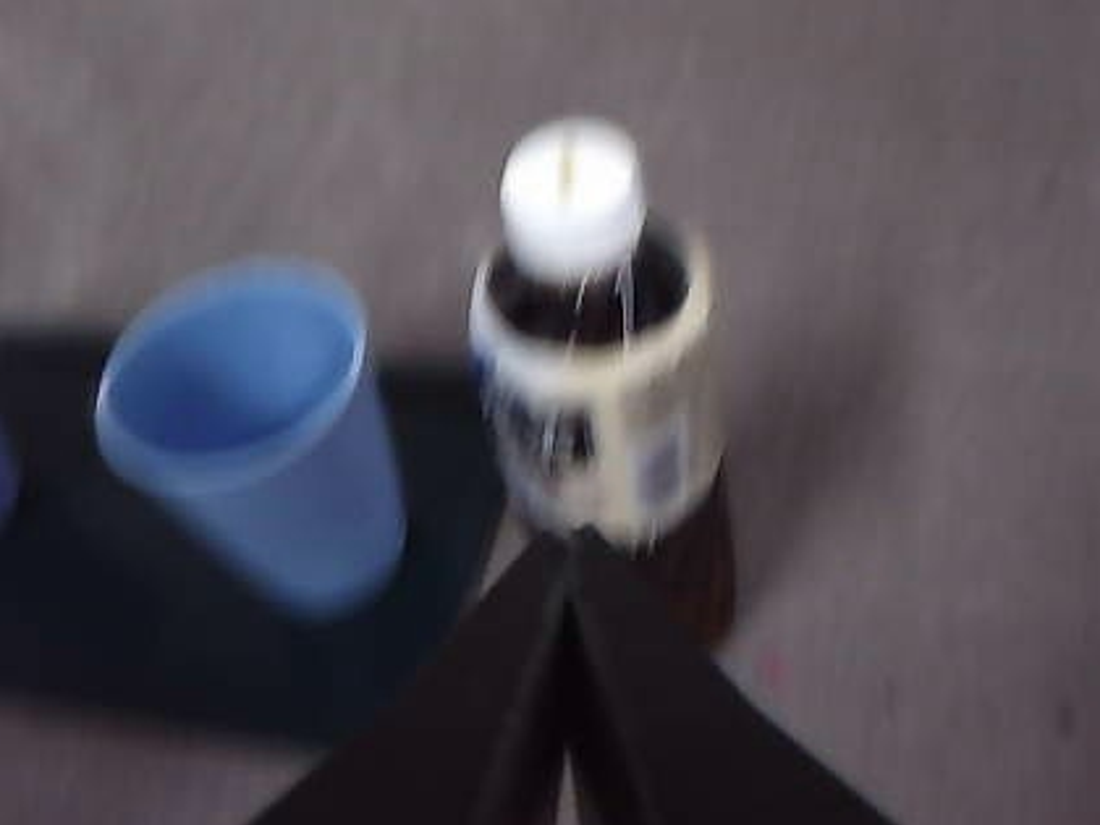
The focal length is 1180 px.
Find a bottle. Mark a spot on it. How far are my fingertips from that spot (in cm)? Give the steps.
Where the fingertips would meet: at (572, 568), depth ≈ 12.3 cm
Bottle: at (590, 299), depth ≈ 28.6 cm
Ahead = object depth − fingertip depth = 28.6 − 12.3 = 16.3 cm
Right of the fingertips ≈ 0.6 cm
Down from the fingertips ≈ -2.6 cm
Total distance = √(ahead² + right² + down²) = √(16.3² + 0.6² + (-2.6)²) = 16.5 cm
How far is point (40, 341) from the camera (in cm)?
52.5
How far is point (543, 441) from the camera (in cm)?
30.1
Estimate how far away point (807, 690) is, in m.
0.38
